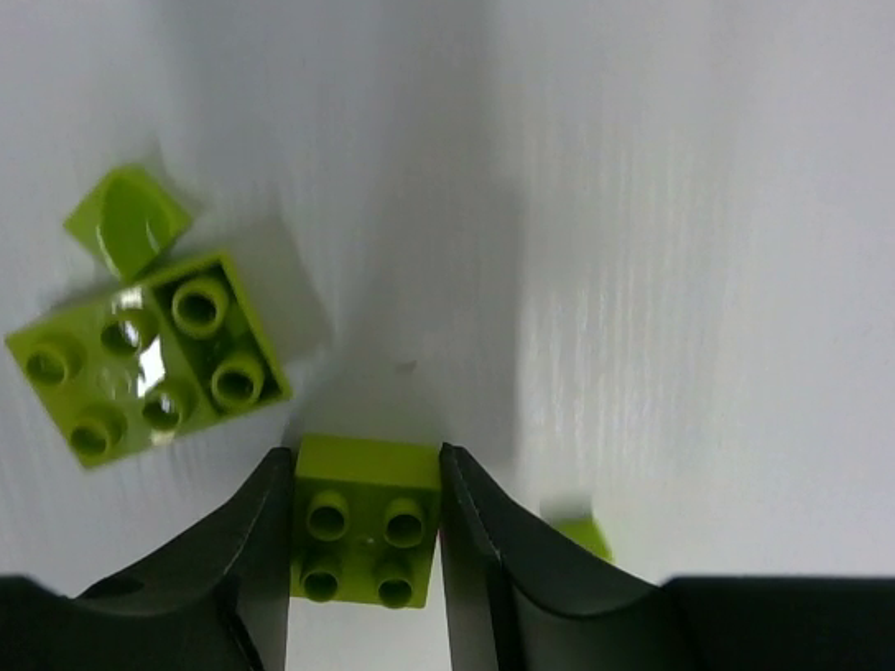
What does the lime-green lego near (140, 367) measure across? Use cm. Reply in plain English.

The real-world width of the lime-green lego near (140, 367) is close to 3.0cm.

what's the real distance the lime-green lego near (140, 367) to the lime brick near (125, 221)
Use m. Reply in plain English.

Measured point to point, the lime-green lego near (140, 367) and the lime brick near (125, 221) are 0.028m apart.

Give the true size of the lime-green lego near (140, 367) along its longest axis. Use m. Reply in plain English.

The longest measurement of the lime-green lego near (140, 367) is around 0.045m.

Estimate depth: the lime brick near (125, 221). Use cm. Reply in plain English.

Seen from the camera, the lime brick near (125, 221) lies at a depth of 12.3cm.

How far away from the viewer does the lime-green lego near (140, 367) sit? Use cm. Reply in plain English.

The lime-green lego near (140, 367) sits 12.3cm from the camera.

